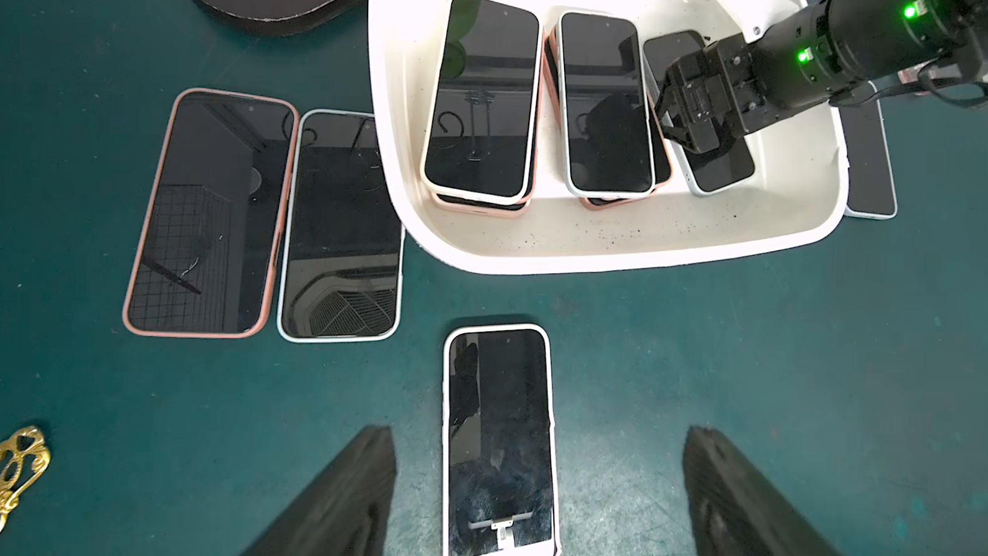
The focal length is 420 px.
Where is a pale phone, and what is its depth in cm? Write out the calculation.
Position in the image: (342, 226)
Endpoints: (336, 341), (354, 112)
Size in the image = sqrt((354 - 336)**2 + (341 - 112)**2) = 230 px
Actual size ~ 15.2 cm
Distance = focal length * actual size / size in the image = 420 * 15.2 / 230 = 27.8 cm
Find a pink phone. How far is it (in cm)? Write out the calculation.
Position in the image: (211, 213)
Endpoints: (191, 337), (240, 94)
Size in the image = sqrt((240 - 191)**2 + (337 - 94)**2) = 248 px
Actual size ~ 15.3 cm
Distance = focal length * actual size / size in the image = 420 * 15.3 / 248 = 25.9 cm
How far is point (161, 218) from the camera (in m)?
0.264
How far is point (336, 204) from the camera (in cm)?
29.2
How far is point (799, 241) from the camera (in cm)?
30.2
